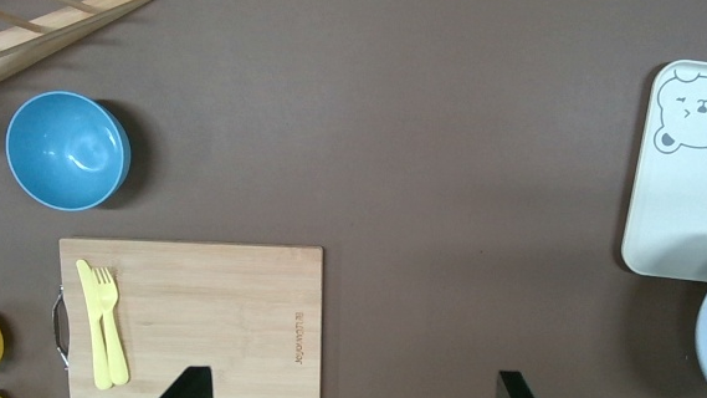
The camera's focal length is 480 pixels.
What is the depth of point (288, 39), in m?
0.575
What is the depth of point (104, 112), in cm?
53.4
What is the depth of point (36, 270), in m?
0.616
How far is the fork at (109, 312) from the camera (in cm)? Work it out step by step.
Actual size: about 15.3 cm
Endpoints: (102, 267), (122, 383)
Apparent size = sqrt((122 - 102)^2 + (383 - 267)^2) = 118 px
Distance = focal length * actual size / apparent size = 480 * 15.3 / 118 = 62.2 cm
